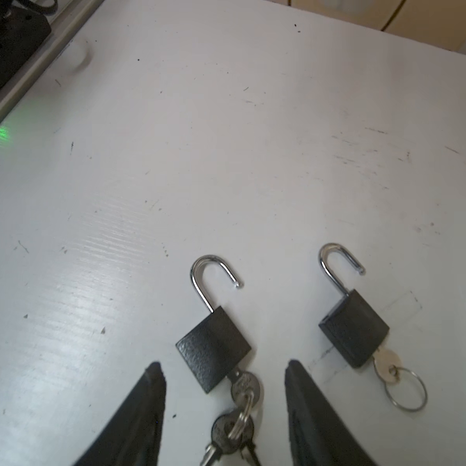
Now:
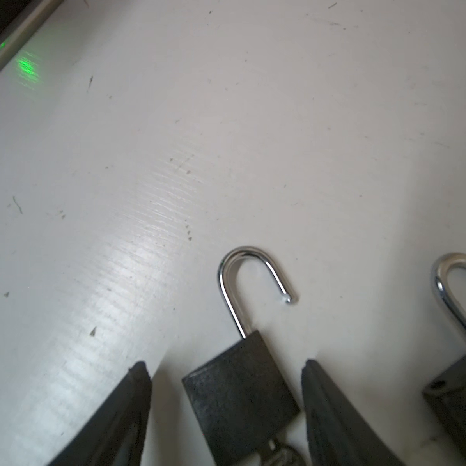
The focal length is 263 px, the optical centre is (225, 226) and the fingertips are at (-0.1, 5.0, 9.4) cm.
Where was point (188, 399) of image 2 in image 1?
[180, 355]
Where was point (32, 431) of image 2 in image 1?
[64, 411]
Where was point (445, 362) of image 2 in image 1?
[329, 307]
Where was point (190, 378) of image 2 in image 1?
[181, 341]
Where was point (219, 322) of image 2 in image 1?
[194, 306]
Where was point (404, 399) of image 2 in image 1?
[309, 331]
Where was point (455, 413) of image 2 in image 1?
[333, 329]
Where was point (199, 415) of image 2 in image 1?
[189, 362]
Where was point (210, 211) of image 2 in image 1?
[179, 235]
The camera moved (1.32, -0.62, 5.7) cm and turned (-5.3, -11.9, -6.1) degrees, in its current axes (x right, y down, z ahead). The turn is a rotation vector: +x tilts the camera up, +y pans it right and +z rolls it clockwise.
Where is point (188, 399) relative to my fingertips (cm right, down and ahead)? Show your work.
In image 1: (180, 355)
Lens distortion: small
With the camera's turn undone = (180, 355) rotated by (5.3, 11.9, 6.1) degrees = (224, 322)
Disparity in y = 322 - 399 = -77 px
Pixels from centre = 322 - 226 = 96 px
Depth = (focal length · move down - pixels from centre · move ahead) / disparity = (263 · (-0.62) - 96 · 5.7) / (-77) = (-163.06 - 547.2) / (-77) = -710.26 / (-77) = 9.2 cm
Right of the camera ≈ -1.3 cm
Down from the camera ≈ 5.7 cm
From the fingertips = (right, down, depth) - fingertips = (-1.3, 5.7, 9.2) - (-0.1, 5.0, 9.4) = (-1.2, 0.7, -0.2) cm
Between the fingers? yes
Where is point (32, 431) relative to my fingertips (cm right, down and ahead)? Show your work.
In image 1: (64, 411)
Lens distortion: small
With the camera's turn undone = (64, 411) rotated by (5.3, 11.9, 6.1) degrees = (123, 349)
Disparity in x = 123 - 32 = 91 px
Pixels from centre = 123 - 225 = -102 px
Depth = (focal length · move right - pixels from centre · move ahead) / disparity = (263 · 1.32 - (-102) · 5.7) / 91 = (347.16 - (-581.4)) / 91 = 928.56 / 91 = 10.2 cm
Right of the camera ≈ -7.6 cm
Down from the camera ≈ 7.5 cm
From the fingertips = (right, down, depth) - fingertips = (-7.6, 7.5, 10.2) - (-0.1, 5.0, 9.4) = (-7.5, 2.5, 0.8) cm
Between the fingers? no
